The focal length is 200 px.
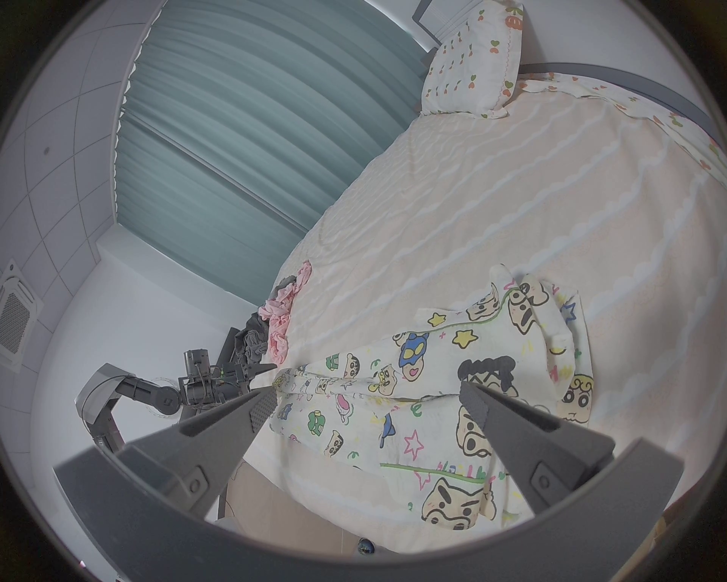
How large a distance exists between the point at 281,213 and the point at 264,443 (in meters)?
1.71

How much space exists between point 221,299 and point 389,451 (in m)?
2.97

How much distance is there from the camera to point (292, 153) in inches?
48.77

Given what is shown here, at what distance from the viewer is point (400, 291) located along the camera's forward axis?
32.1cm

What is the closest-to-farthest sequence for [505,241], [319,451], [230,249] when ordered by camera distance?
[505,241]
[319,451]
[230,249]

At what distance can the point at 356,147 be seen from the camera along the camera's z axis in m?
1.22

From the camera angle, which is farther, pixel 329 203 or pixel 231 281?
pixel 231 281

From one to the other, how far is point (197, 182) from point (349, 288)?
1990 millimetres

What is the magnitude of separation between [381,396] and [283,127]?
167.7 cm

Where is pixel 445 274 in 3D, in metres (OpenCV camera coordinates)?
(0.117, -0.025, 0.265)

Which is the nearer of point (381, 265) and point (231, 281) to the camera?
point (381, 265)

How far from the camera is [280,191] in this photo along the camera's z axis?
1469 mm

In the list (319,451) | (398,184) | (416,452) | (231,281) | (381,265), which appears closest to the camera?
(416,452)

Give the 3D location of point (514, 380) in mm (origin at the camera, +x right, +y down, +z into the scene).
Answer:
(102, 60, 105)

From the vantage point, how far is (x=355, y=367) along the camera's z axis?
310 mm

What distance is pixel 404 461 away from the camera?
0.14 m

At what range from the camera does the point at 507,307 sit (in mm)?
136

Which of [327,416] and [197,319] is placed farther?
[197,319]

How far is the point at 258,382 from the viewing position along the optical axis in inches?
26.99

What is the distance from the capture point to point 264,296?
247.6 cm

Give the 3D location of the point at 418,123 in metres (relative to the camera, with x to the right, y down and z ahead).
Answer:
(0.274, -0.826, 0.758)

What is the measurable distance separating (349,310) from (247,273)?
2237 millimetres

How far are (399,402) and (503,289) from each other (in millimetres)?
153
